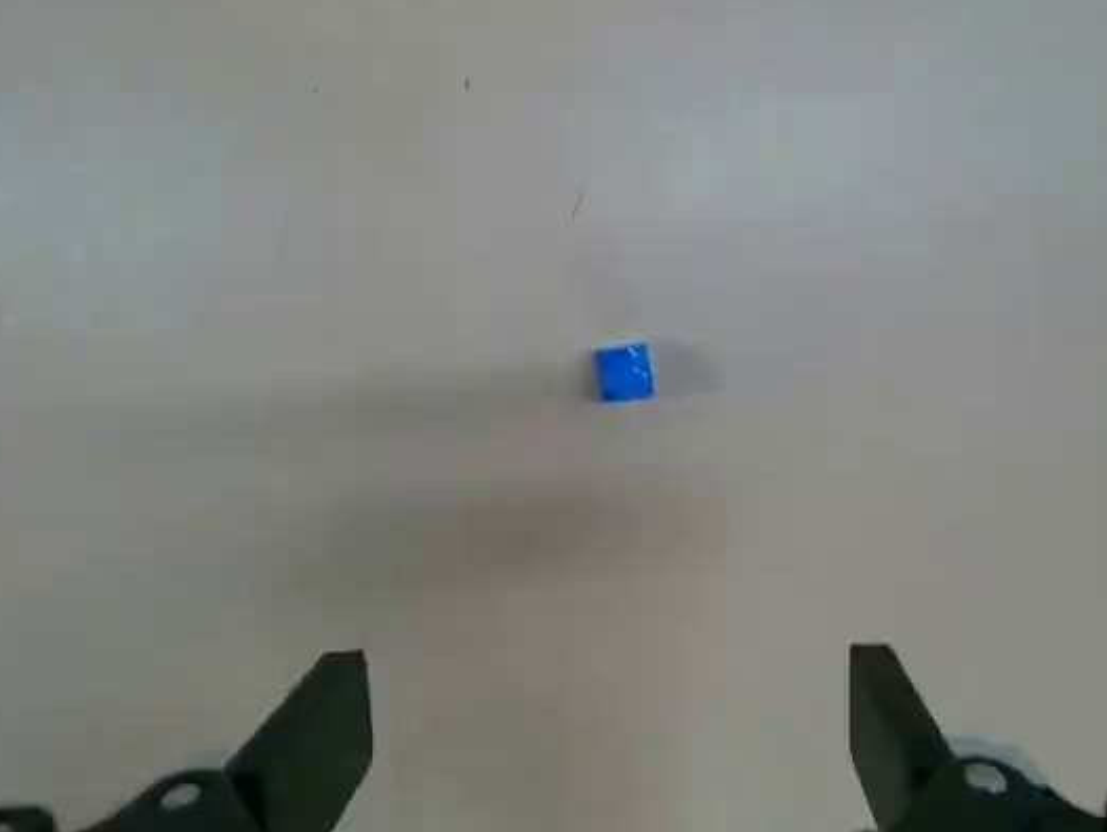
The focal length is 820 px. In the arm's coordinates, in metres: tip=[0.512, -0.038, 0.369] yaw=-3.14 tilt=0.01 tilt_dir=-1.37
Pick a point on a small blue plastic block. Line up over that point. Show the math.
Small blue plastic block: pixel (624, 363)
Going straight down, the gripper lands at: (651, 391)
Offset right in the picture ≈ -0.016 m
Offset up in the picture ≈ 0.023 m
Picture right, in the arm's axes = (cos(yaw), sin(yaw)) = (cos(-3.14), sin(-3.14)) = (-1.000, -0.002)
Picture up, in the arm's axes = (-sin(yaw), cos(yaw)) = (0.002, -1.000)
Move = offset right × picture right + offset up × picture up = -0.016 × (-1.000, -0.002) + 0.023 × (0.002, -1.000) = (0.016, -0.023) m
New position = tip + move = (0.512, -0.038) + (0.016, -0.023) = (0.528, -0.061) m
Length of the move = √(0.016² + (-0.023)²) = 0.028 m
Lined up before the move (within 0.02 m)? 0.028 ≥ 0.02, so no
